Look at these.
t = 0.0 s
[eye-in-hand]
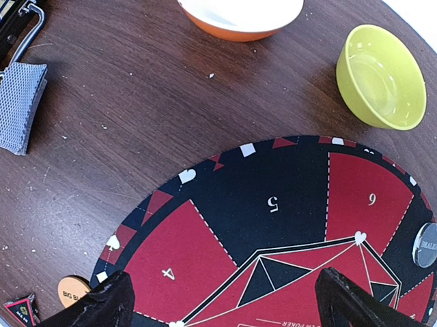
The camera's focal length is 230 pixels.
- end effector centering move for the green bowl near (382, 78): 18.4 centimeters right, then 9.1 centimeters up.
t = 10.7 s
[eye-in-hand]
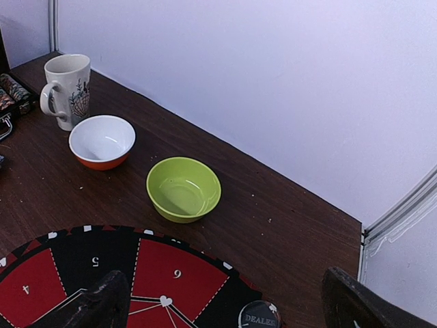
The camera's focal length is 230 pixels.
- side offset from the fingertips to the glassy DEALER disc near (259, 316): 5.1 centimeters right.
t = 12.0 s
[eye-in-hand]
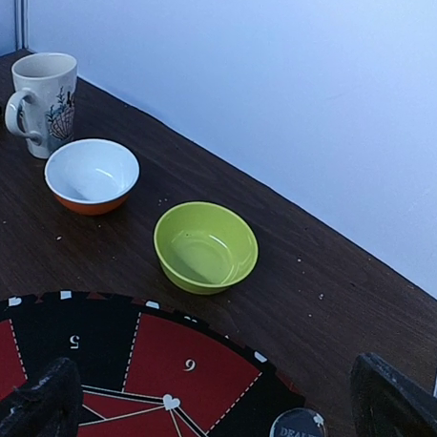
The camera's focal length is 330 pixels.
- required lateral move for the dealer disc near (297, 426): Right.
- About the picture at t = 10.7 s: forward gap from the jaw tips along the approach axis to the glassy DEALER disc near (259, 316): 10.0 centimeters.
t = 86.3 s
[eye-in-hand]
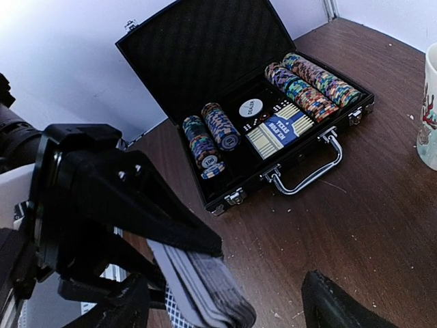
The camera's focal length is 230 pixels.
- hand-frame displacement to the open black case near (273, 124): 7.8 centimeters right, then 0.4 centimeters up, then 27.6 centimeters forward.
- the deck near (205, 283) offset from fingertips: 0.9 centimeters left, then 0.5 centimeters up, then 0.2 centimeters back.
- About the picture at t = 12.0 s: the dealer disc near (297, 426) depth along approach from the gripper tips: 9.2 centimeters.
